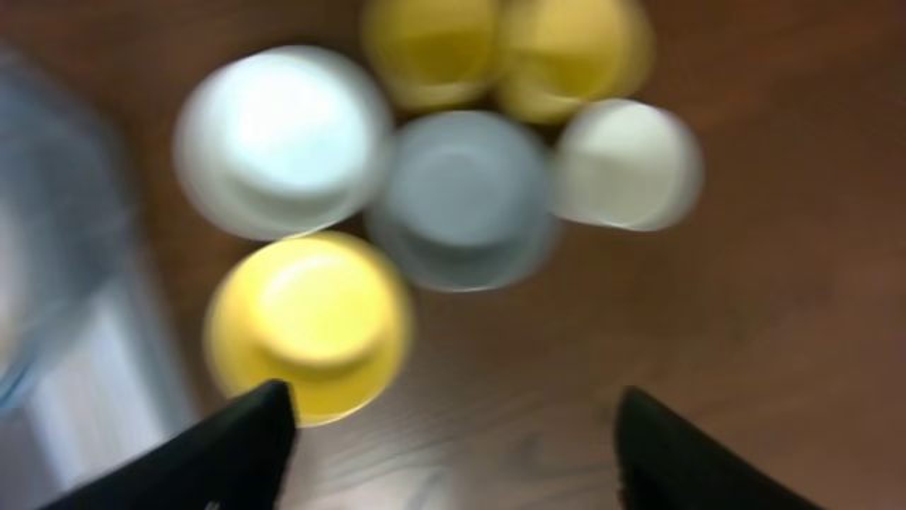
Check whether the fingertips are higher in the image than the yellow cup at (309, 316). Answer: No
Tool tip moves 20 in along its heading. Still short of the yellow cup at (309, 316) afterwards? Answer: No
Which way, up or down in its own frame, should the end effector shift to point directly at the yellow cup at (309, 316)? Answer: Down
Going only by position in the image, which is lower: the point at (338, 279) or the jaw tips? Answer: The jaw tips
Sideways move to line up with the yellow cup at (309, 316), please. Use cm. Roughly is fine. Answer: Left by 10 cm
